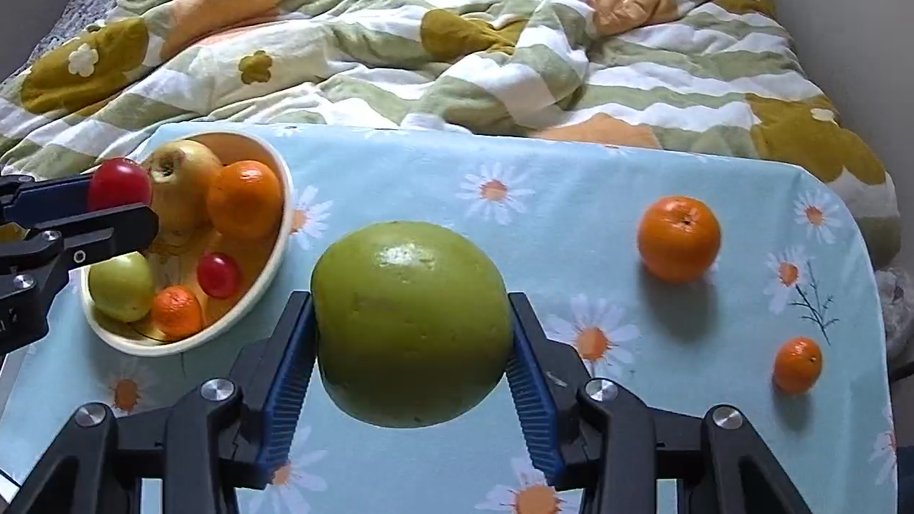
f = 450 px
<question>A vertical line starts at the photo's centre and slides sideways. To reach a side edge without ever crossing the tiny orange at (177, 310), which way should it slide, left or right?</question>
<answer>Right.</answer>
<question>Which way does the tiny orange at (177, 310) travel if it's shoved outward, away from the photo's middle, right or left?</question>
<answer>Left.</answer>
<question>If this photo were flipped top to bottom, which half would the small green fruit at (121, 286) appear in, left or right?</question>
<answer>Left.</answer>
